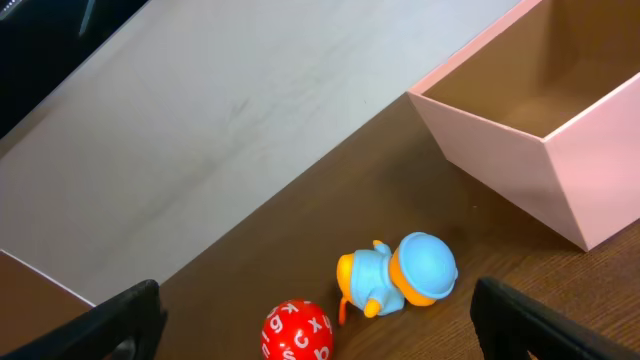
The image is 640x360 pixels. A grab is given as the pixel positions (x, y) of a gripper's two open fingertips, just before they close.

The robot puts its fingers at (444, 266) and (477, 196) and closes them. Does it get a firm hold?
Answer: No

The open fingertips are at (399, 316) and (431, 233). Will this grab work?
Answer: Yes

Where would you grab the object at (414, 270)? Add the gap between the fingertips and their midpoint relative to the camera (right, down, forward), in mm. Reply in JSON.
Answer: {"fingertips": [[386, 241], [390, 319]], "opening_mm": 85, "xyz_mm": [61, 87, 295]}

